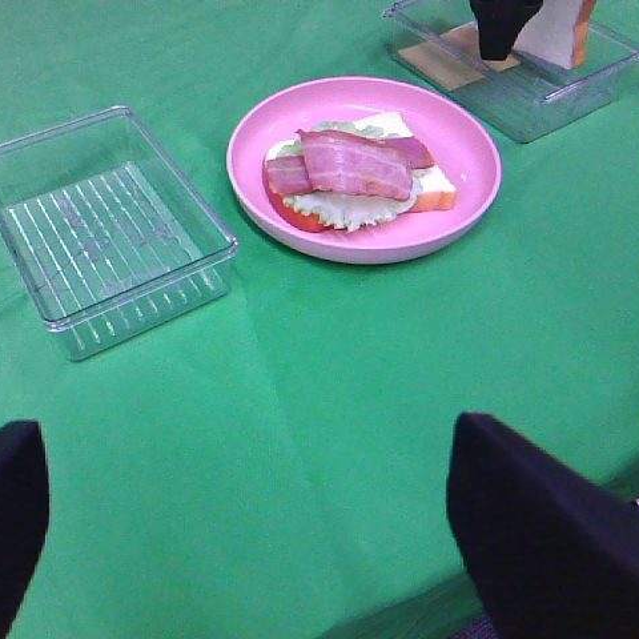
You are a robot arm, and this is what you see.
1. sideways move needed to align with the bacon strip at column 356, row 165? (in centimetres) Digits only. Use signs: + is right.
+8.5
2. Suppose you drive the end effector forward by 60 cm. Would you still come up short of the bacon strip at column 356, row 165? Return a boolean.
false
